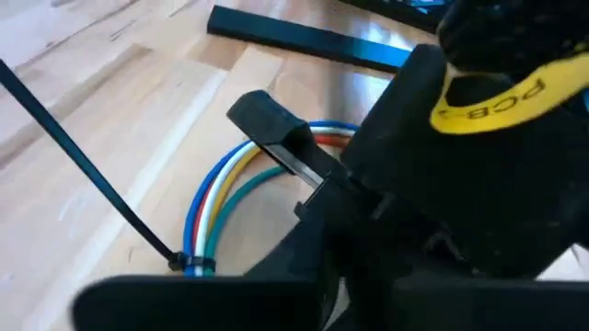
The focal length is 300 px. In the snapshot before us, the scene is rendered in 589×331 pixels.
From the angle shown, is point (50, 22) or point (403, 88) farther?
point (50, 22)

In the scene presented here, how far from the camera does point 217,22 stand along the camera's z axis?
310mm

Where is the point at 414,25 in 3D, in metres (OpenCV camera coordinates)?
(0.185, -0.226, 0.467)

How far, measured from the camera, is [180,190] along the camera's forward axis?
0.600 feet

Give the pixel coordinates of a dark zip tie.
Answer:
(185, 262)

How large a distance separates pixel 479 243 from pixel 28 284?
17.8cm

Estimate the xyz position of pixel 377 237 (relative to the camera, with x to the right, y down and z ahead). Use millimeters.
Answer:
(21, 18, 77)

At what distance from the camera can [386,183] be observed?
8.8 centimetres

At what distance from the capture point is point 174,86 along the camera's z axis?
24.3cm

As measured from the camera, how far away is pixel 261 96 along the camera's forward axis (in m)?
0.144

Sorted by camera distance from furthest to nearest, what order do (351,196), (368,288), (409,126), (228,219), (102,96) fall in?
(102,96) → (228,219) → (351,196) → (409,126) → (368,288)

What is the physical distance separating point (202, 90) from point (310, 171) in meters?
0.149

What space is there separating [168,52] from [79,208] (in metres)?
0.169

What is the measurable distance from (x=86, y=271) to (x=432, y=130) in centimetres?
16.0

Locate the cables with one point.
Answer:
(221, 192)

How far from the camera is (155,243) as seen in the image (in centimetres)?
14.9

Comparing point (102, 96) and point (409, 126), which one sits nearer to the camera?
point (409, 126)

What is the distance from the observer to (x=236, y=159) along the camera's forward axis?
0.197 meters

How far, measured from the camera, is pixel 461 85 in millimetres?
76
